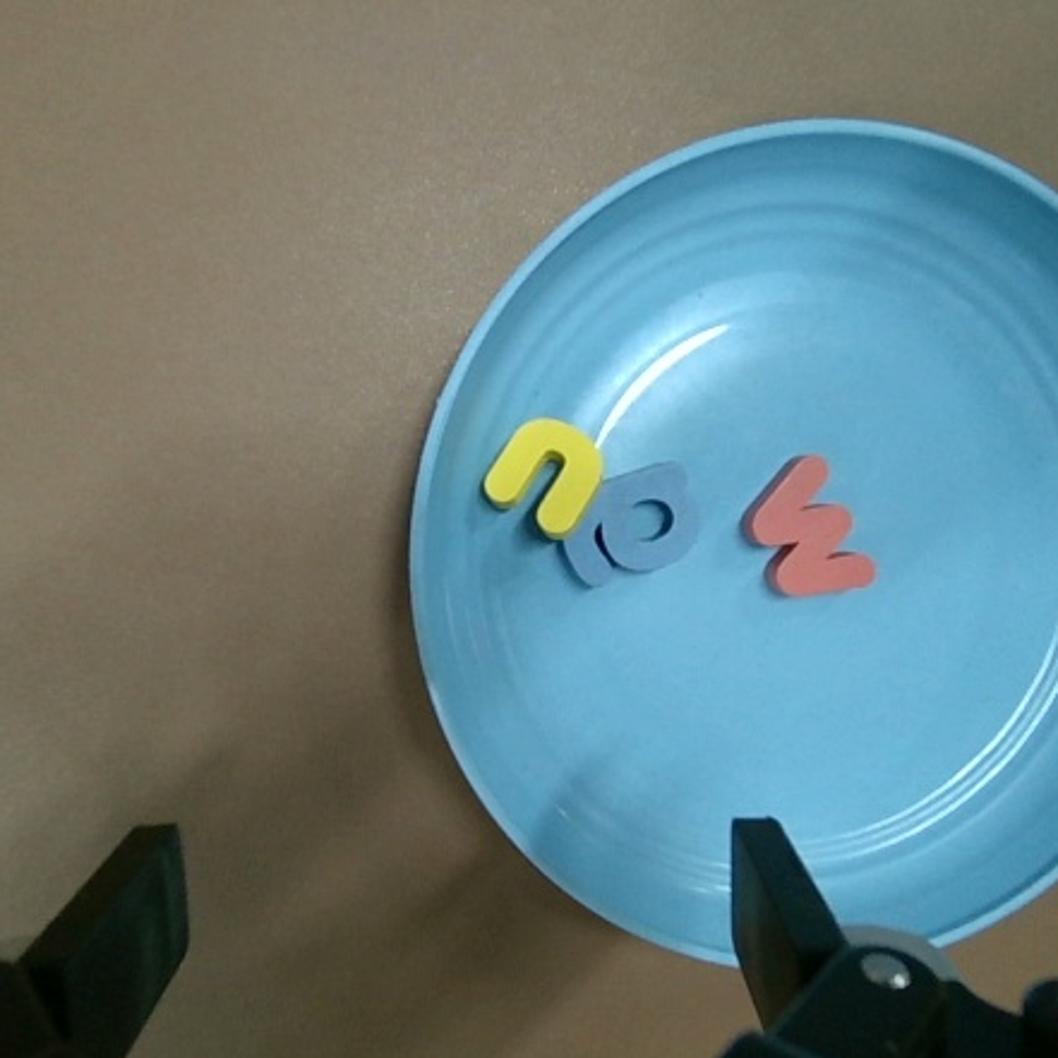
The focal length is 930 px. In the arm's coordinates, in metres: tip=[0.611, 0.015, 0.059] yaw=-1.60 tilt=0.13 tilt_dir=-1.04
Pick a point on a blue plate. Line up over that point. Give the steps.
Blue plate: at (869, 298)
Spot straight below the gripper: (450, 764)
Offset right in the picture ~ 0.107 m
Offset up in the picture ~ 0.104 m
Picture right, in the arm's axes = (cos(yaw), sin(yaw)) = (cos(-1.60), sin(-1.60)) = (-0.029, -1.000)
Picture up, in the arm's axes = (-sin(yaw), cos(yaw)) = (1.000, -0.029)
Move = offset right * picture right + offset up * picture up = 0.107 * (-0.029, -1.000) + 0.104 * (1.000, -0.029) = (0.101, -0.110) m
Target = tip + move = (0.611, 0.015) + (0.101, -0.110) = (0.712, -0.095) m
Length of the move = sqrt(0.101**2 + (-0.110)**2) = 0.149 m
Lined up to begin with (within 0.02 m)? 0.149 >= 0.02, so no
